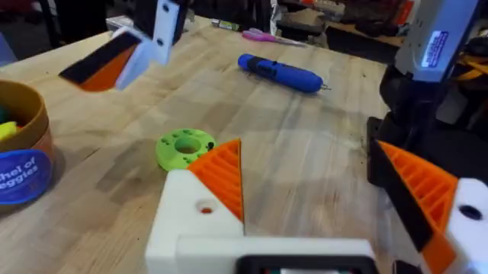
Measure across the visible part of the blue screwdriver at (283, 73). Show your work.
Actual size ≈ 4.2 cm
Edge pixels: (280, 82), (287, 65)
Size in pixels = √((287 - 280)² + (82 - 65)²) = 18 px
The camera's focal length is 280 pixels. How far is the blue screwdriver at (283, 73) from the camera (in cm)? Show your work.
Distance from the camera = focal length · actual size / size in pixels = 280 · 4.2 / 18 = 65.3 cm
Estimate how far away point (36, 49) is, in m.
2.370
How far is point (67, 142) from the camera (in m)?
0.400
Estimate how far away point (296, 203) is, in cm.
37.1
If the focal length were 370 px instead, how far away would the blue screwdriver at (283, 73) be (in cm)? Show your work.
Distance from the camera = focal length · actual size / size in pixels = 370 · 4.2 / 18 = 86.3 cm
